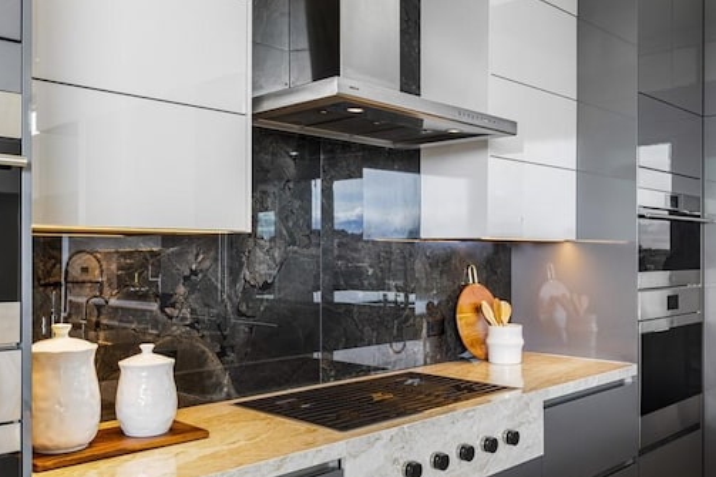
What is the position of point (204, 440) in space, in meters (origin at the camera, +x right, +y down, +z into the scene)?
(-0.38, 0.49, 1.76)

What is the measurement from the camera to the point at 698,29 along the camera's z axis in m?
3.48

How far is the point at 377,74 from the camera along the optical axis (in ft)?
7.91

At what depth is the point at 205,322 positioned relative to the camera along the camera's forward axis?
218 centimetres

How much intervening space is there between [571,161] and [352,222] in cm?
109

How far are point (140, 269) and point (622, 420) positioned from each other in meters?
1.99

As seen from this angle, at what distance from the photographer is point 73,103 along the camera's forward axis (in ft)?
5.13

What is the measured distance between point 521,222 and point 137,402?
167cm

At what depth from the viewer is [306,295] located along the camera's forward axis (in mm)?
2488

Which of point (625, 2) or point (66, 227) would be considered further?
point (625, 2)

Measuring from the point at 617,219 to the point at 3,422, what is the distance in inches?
99.8

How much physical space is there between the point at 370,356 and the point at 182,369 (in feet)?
2.72

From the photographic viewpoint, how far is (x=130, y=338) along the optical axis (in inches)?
79.1

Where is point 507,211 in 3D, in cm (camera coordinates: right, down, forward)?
(57, -10, 278)

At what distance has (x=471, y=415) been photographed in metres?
2.14

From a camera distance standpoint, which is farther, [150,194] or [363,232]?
[363,232]

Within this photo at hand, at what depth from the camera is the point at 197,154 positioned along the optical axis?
70.7 inches

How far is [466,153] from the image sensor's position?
2.77 m

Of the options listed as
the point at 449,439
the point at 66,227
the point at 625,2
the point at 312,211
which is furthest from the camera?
the point at 625,2

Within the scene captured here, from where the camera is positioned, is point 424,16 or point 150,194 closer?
point 150,194

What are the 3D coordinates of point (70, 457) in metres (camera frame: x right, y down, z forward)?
(-0.62, 0.48, 1.57)

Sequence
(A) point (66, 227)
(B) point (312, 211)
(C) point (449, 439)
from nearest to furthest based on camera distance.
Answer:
(A) point (66, 227)
(C) point (449, 439)
(B) point (312, 211)

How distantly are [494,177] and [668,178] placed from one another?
3.25ft
